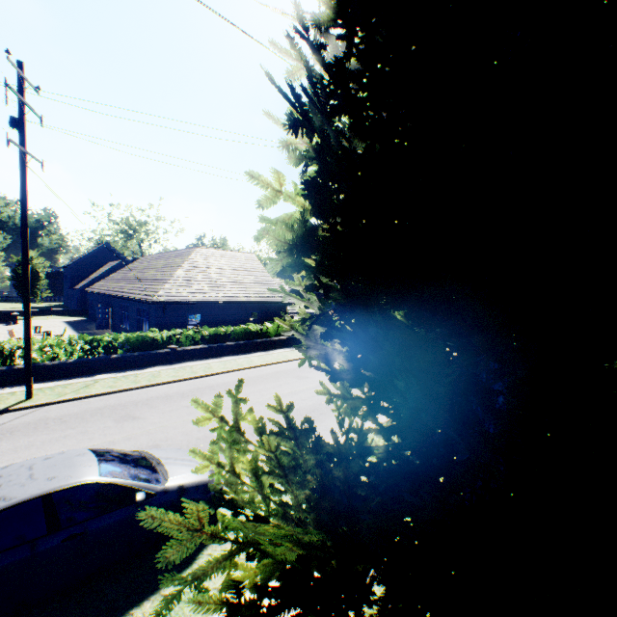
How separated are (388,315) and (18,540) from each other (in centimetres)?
549

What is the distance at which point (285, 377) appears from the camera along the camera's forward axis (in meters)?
15.8

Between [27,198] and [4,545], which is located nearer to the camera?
[4,545]

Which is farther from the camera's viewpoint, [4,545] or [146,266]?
[146,266]

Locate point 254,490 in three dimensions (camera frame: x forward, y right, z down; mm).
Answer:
(2516, -444, 1482)

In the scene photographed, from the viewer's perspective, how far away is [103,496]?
4.68 m

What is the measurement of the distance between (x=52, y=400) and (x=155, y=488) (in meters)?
9.45

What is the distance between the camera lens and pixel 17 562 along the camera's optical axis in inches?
154

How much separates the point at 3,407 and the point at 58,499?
376 inches

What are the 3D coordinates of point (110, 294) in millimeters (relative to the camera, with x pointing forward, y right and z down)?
(28000, -17981, -1269)

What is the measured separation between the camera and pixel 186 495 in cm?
539

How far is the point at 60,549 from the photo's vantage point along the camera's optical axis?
418cm

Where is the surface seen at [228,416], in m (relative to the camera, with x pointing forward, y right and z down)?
(10.79, -2.82, 3.79)

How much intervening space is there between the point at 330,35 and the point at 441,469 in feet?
13.3

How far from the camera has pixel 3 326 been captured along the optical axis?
29438 millimetres

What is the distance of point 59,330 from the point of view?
92.6ft

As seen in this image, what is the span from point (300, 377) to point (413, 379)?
1389 centimetres

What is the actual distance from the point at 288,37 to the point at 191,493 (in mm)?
6426

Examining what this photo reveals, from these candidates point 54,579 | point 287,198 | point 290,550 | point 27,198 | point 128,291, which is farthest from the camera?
point 128,291

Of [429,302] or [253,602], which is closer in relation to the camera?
[253,602]

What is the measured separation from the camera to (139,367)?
16312mm

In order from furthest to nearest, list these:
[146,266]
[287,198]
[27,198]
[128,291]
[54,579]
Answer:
1. [146,266]
2. [128,291]
3. [27,198]
4. [54,579]
5. [287,198]
